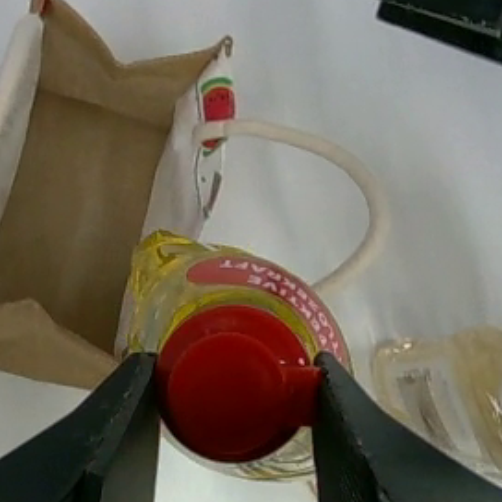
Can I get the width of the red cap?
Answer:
0.028m
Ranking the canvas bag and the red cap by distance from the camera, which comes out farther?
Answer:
The canvas bag
